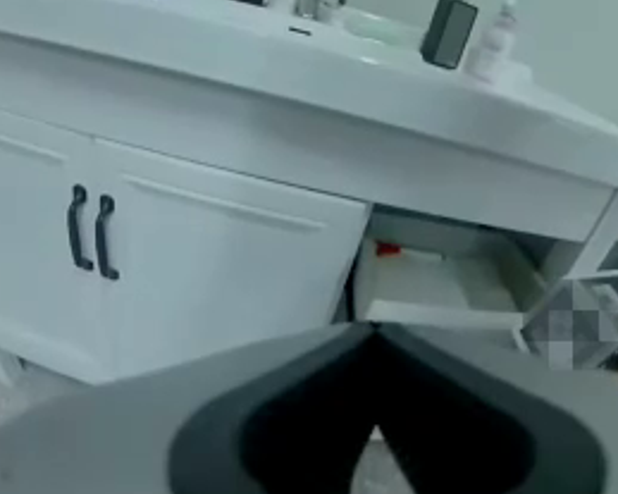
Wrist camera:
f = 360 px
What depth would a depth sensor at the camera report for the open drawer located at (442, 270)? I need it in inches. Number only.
19.0
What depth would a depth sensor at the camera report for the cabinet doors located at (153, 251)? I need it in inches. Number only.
16.8
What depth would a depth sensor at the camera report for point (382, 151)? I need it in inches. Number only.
12.7
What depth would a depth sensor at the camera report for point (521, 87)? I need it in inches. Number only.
23.7
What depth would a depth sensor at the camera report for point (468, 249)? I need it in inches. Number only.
19.3
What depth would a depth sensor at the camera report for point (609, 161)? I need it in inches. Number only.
10.9
